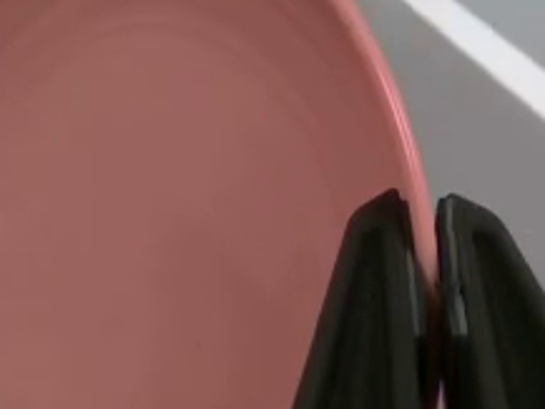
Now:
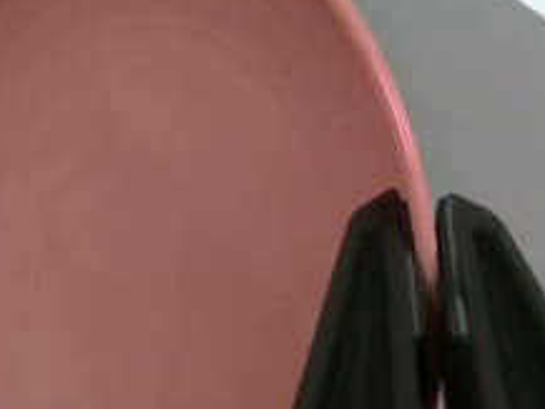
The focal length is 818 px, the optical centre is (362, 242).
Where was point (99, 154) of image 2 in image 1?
[118, 336]
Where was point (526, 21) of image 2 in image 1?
out of view
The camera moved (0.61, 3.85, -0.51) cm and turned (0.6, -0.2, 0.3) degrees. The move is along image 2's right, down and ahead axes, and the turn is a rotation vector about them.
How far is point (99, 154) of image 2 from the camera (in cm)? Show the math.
Same point in image 1: (118, 336)
Lens distortion: small
Without the rotation = (118, 336) rotated by (-0.6, 0.2, -0.3) degrees = (121, 346)
Disparity in y = 346 - 154 = 192 px
Pixels from centre = 346 - 242 = 104 px
Depth = (focal length * move down - pixels from centre * move ahead) / disparity = (818 * 3.85 - 104 * (-0.51)) / 192 = (3149.3 - (-53.04)) / 192 = 3202.34 / 192 = 16.7 cm
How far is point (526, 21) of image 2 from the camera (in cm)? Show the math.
Same point in image 1: out of view, so can't triangulate
Estimated depth ≈ 24.9 cm
